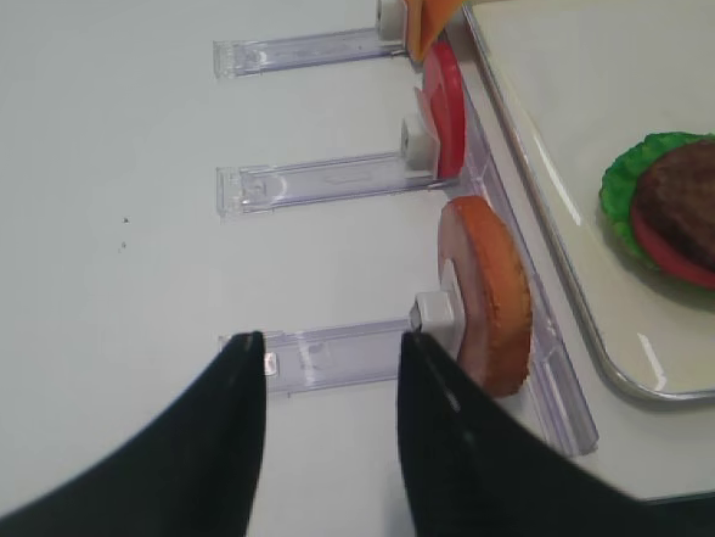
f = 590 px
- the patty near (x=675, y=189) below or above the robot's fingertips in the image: above
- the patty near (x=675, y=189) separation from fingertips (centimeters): 28.8
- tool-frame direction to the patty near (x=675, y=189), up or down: down
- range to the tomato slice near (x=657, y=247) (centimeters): 32.5
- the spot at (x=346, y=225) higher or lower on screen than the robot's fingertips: higher
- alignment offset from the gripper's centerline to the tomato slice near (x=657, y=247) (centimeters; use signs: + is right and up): 17.9, -6.4
